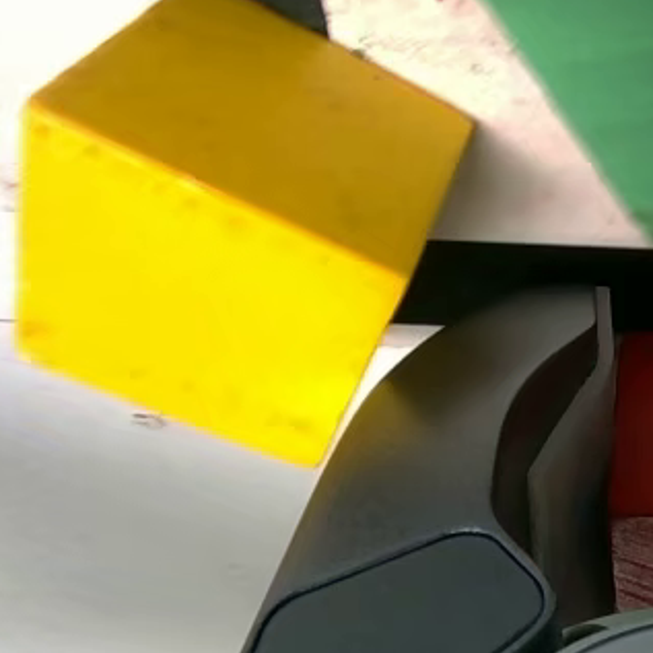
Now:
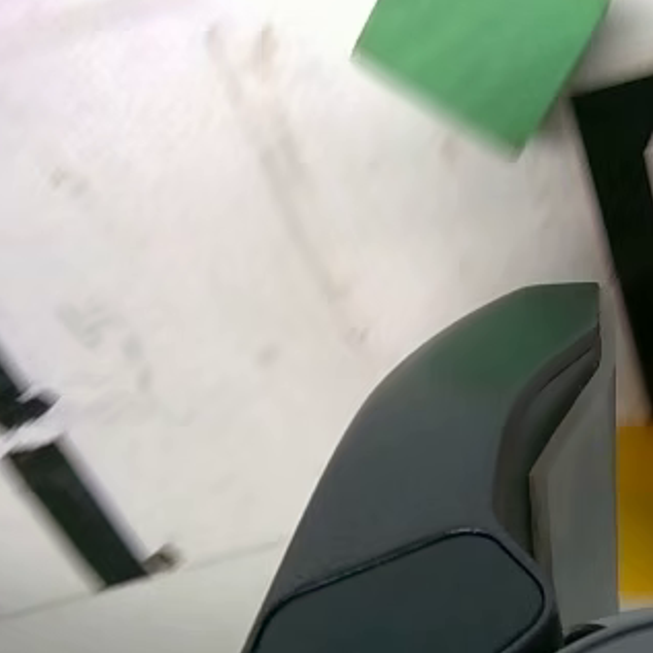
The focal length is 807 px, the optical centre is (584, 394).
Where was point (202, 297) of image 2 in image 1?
out of view
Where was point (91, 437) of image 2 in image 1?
out of view
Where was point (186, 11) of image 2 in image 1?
out of view
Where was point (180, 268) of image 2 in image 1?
out of view
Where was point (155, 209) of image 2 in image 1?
out of view
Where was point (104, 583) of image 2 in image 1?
out of view
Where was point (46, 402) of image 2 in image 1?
out of view
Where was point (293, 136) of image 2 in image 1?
out of view
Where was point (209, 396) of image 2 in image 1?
out of view
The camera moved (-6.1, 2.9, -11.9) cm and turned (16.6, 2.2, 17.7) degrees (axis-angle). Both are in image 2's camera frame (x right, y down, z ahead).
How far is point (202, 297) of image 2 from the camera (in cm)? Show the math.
Match in image 1: out of view, so can't triangulate
Depth by eye ≈ 21.5 cm
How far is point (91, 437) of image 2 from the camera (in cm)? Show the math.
Match in image 1: out of view, so can't triangulate
Depth by eye ≈ 23.0 cm
